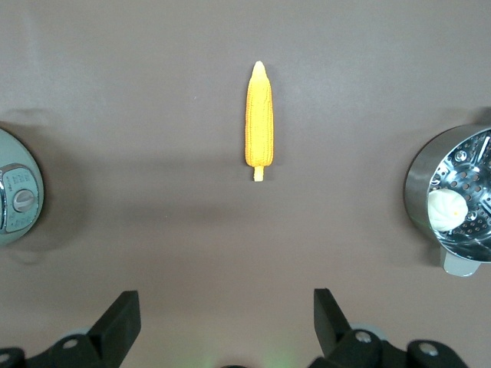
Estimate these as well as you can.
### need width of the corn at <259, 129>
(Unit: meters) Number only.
0.047

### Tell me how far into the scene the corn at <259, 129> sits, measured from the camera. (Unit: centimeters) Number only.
51.0

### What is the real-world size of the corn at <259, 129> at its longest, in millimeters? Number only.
208

